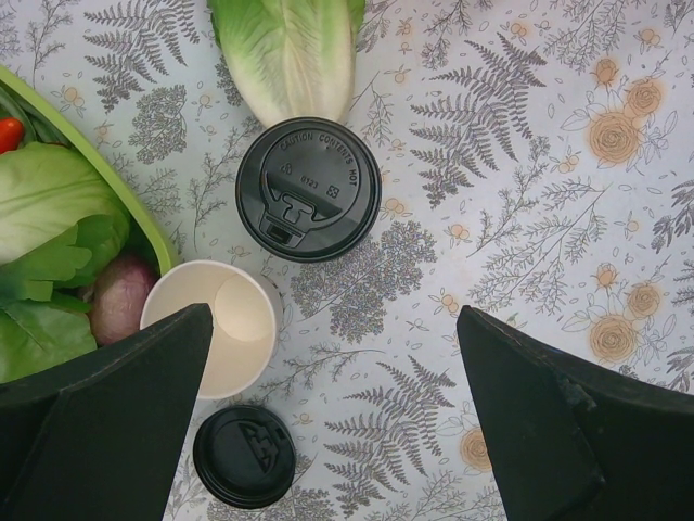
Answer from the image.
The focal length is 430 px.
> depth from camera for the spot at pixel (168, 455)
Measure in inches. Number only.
4.5
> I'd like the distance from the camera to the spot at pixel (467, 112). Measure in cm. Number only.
36.2
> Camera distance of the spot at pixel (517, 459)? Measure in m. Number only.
0.102
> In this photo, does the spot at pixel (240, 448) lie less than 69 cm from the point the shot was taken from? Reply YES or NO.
YES
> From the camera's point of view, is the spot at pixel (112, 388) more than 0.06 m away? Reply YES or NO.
YES
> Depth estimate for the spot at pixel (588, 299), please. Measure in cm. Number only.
36.4
